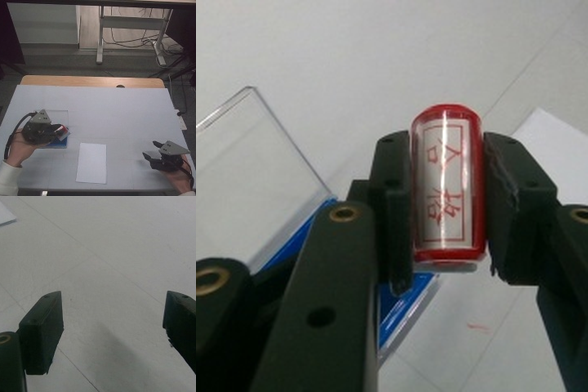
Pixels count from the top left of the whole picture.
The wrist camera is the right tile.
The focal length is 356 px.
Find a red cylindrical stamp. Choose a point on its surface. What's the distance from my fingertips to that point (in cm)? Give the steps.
Where the fingertips would meet: at (437, 180), depth ≈ 10.8 cm
Red cylindrical stamp: at (448, 185), depth ≈ 10.2 cm
Forward = object depth − fingertip depth = 10.2 − 10.8 = -0.6 cm
Right of the fingertips ≈ 0.3 cm
Down from the fingertips ≈ 0.2 cm
Straight-line distance = √(forward² + right² + down²) = √((-0.6)² + 0.3² + 0.2²) = 0.7 cm
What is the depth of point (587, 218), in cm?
8.1
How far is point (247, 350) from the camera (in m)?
0.062
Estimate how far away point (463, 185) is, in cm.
10.3
